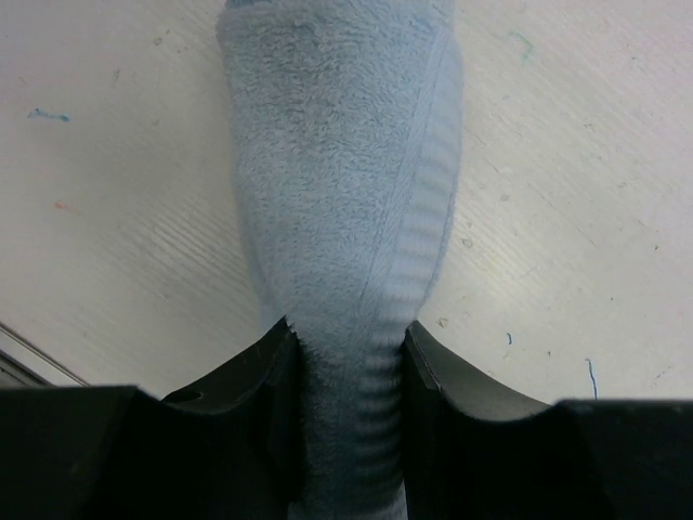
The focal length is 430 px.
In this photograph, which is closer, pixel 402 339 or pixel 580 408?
pixel 580 408

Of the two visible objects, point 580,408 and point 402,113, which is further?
point 402,113

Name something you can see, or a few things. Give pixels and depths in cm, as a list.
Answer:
- rolled light blue towel (341, 163): 13.0 cm

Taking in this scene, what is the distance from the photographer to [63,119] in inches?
6.71

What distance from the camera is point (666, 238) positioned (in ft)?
0.61

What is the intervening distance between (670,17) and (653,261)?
0.10m

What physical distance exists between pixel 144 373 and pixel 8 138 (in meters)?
0.11

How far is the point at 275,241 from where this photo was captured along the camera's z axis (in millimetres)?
132

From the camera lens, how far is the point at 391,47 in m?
0.13

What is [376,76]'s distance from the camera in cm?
13.2

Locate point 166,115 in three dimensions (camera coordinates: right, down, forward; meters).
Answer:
(-0.077, -0.062, 0.172)

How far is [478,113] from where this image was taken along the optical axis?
0.18 m

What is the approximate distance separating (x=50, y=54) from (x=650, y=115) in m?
0.25

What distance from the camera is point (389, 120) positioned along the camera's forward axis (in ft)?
0.43

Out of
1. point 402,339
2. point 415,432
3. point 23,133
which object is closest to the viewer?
point 415,432

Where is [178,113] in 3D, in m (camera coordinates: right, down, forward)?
(-0.072, -0.063, 0.172)

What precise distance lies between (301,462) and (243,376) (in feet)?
0.16

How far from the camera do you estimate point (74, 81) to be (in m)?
0.17
